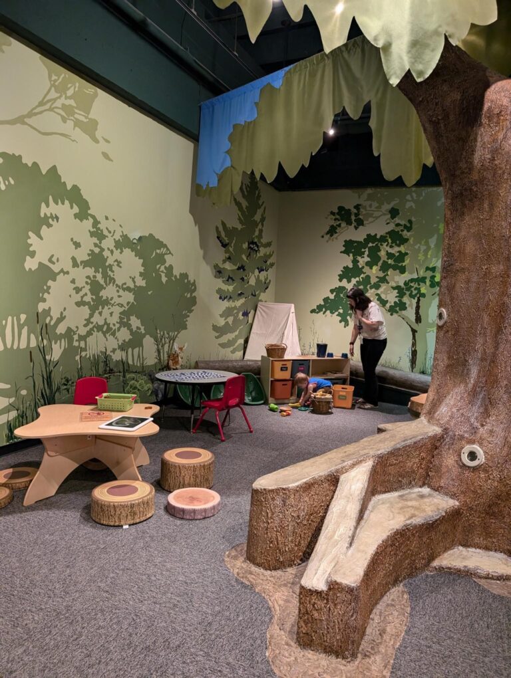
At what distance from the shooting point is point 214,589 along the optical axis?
2.17 m

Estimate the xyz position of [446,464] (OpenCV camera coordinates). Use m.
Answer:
(1.07, 0.70, 2.58)

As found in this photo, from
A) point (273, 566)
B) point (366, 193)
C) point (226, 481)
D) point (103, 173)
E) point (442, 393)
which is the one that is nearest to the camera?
point (273, 566)

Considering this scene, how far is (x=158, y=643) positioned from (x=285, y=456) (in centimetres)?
240

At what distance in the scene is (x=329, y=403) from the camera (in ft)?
19.0

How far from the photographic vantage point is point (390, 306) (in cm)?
715

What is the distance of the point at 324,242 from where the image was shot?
300 inches

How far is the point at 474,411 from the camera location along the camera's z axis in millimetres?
2572

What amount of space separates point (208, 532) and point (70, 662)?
110 cm

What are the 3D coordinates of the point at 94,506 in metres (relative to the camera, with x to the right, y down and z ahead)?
(-0.96, 0.99, 2.73)

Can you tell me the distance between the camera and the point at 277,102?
4777 mm

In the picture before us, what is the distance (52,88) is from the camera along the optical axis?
4055mm

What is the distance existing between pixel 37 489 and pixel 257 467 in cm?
164

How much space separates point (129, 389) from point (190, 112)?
3.45m

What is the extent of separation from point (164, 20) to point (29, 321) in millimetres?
3556

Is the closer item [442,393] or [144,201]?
[442,393]

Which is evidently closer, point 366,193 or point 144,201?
point 144,201

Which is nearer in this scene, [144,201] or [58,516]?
[58,516]

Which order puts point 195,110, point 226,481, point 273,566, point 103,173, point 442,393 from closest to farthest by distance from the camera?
point 273,566, point 442,393, point 226,481, point 103,173, point 195,110

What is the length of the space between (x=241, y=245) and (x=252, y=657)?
6.01 metres

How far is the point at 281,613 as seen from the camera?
1.99 m

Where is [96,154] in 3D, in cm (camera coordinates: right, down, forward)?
(-158, -184, 459)

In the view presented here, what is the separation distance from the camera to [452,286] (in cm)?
273
